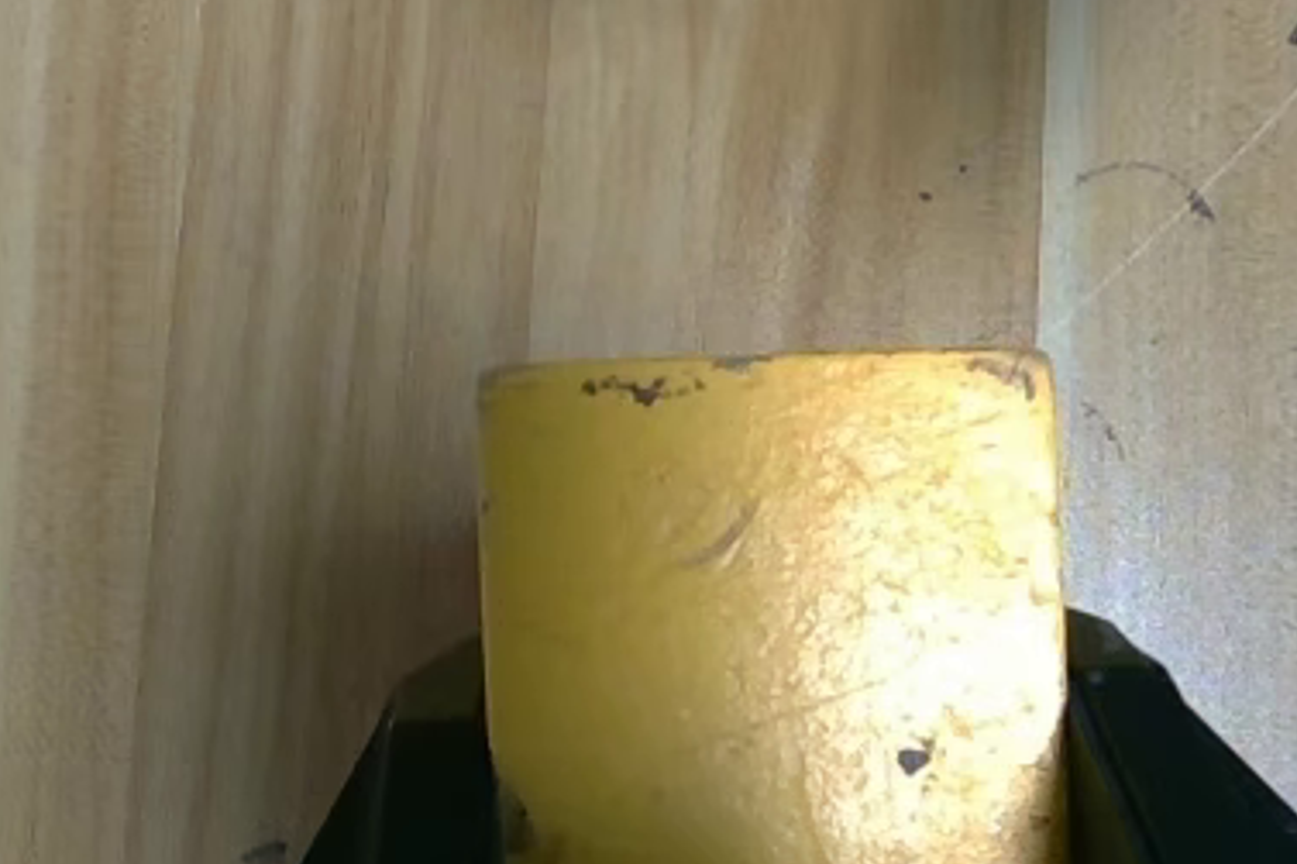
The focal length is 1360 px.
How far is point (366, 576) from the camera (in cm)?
21.7
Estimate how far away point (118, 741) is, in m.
0.21
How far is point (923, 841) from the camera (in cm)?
9.8
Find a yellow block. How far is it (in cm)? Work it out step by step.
Location: (779, 607)
Opposite edges: (487, 639), (1061, 622)
Size in the image = √((1061 − 487)² + (639 − 622)²) = 574 px
Real size ≈ 4.2 cm
Depth = focal length × real size / size in the image = 1360 × 4.2 / 574 = 10.0 cm
